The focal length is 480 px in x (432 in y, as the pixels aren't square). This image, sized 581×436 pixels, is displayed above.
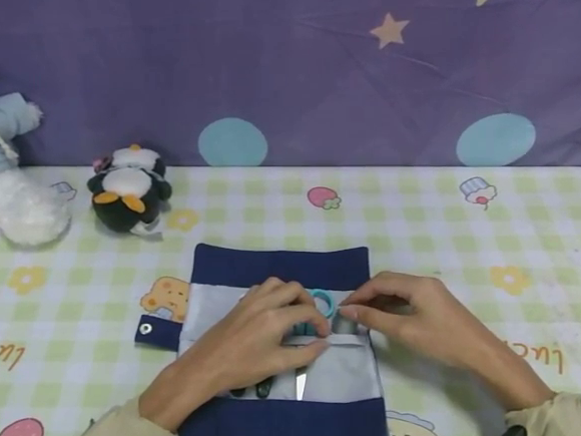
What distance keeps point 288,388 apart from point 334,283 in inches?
5.04

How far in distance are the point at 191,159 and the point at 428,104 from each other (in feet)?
0.931

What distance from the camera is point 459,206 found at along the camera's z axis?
1.909 ft

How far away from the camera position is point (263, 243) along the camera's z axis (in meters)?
0.530

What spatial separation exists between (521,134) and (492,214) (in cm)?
11.0

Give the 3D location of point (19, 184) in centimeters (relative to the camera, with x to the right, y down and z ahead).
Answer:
(-29.9, -4.2, 51.0)

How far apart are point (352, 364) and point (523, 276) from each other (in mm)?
221

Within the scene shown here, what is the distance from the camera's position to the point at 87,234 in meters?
0.532

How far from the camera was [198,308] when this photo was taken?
468 mm

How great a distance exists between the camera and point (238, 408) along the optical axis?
15.55 inches

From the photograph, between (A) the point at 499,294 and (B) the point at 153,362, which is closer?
(B) the point at 153,362

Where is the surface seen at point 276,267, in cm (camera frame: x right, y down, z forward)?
(-1.5, 5.8, 49.6)

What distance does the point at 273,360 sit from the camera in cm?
38.6

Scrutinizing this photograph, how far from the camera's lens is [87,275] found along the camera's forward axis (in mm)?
493

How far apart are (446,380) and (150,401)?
26.1 cm

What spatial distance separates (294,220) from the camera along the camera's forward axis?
1.832 feet

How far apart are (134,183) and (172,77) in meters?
0.134

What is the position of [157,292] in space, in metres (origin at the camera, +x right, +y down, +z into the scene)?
(-0.138, 0.086, 0.482)

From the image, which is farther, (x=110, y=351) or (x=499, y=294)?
(x=499, y=294)

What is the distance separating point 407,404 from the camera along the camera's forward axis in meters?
0.416
